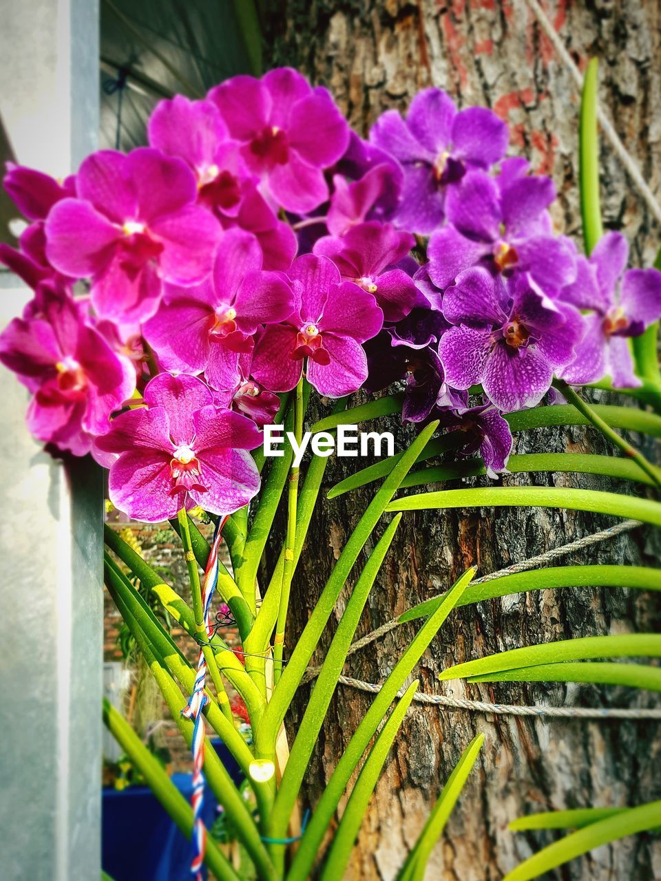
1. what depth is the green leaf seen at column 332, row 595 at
The depth is 38.2 centimeters.
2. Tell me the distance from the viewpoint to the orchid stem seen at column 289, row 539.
About 38.1 centimeters from the camera.
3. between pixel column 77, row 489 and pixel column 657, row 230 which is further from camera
Probably pixel column 657, row 230.
